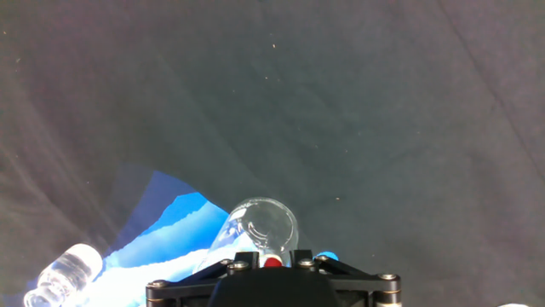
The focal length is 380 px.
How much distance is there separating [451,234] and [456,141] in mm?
94

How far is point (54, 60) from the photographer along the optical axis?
36.8cm

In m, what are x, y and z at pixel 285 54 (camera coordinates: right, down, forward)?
(0.009, -0.090, 0.333)

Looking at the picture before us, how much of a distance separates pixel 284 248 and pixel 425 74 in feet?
0.676

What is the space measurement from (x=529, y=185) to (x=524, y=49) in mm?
120

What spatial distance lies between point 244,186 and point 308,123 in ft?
0.303

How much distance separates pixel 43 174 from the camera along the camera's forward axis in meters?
0.419

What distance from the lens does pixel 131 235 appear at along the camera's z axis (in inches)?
16.94

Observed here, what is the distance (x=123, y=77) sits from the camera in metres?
0.364

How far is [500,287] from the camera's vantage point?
1.251ft

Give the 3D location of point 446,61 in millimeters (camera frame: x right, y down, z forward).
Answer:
(139, -79, 315)

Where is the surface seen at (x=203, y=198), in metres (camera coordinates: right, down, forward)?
(-0.074, 0.041, 0.398)

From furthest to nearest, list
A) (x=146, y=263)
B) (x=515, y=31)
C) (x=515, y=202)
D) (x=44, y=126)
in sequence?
1. (x=146, y=263)
2. (x=44, y=126)
3. (x=515, y=202)
4. (x=515, y=31)

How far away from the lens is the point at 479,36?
304 mm

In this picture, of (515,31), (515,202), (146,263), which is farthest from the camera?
(146,263)

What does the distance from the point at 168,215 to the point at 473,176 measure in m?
0.304

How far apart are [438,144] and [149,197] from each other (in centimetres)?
29.0

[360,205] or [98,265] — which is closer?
[360,205]

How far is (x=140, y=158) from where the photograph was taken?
1.288 ft

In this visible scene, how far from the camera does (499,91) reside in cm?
31.7

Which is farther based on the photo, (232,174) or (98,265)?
(98,265)

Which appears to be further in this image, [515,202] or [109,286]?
[109,286]

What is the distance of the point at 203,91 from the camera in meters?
0.357
